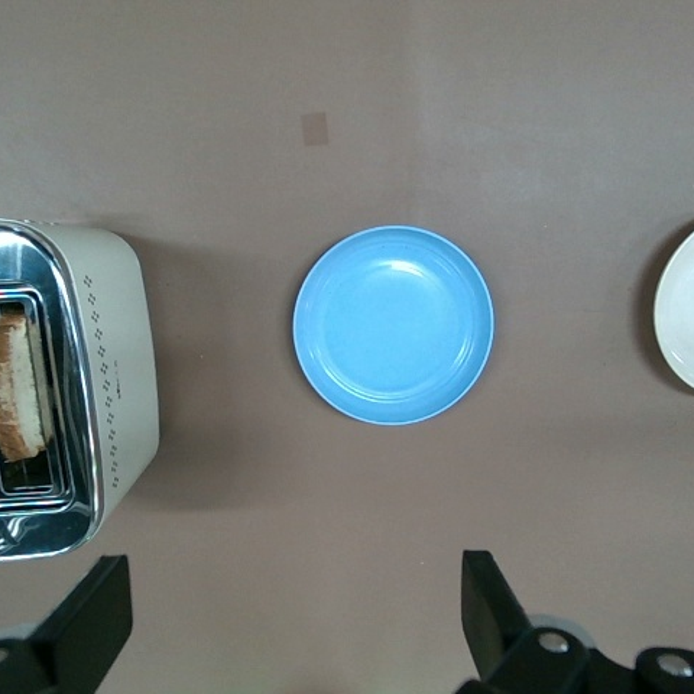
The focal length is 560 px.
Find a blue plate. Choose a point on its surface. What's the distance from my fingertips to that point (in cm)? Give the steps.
Where the fingertips would meet: pixel (300, 565), depth ≈ 16.4 cm
Blue plate: pixel (393, 318), depth ≈ 56.4 cm
Ahead = object depth - fingertip depth = 56.4 - 16.4 = 40.0 cm
Right of the fingertips ≈ 6.9 cm
Down from the fingertips ≈ -9.7 cm
Straight-line distance = √(ahead² + right² + down²) = √(40.0² + 6.9² + (-9.7)²) = 41.7 cm
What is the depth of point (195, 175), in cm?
53.7
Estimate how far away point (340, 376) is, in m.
0.571
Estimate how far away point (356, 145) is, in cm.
53.9
